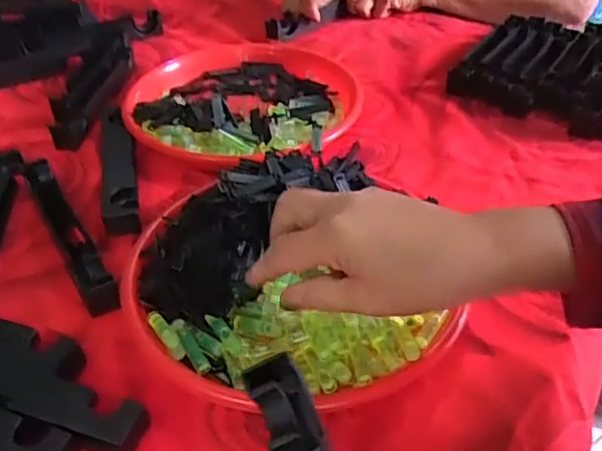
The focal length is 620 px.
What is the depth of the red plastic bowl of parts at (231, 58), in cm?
68.3
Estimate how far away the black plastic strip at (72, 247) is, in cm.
52.4
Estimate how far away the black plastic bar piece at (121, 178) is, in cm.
60.8
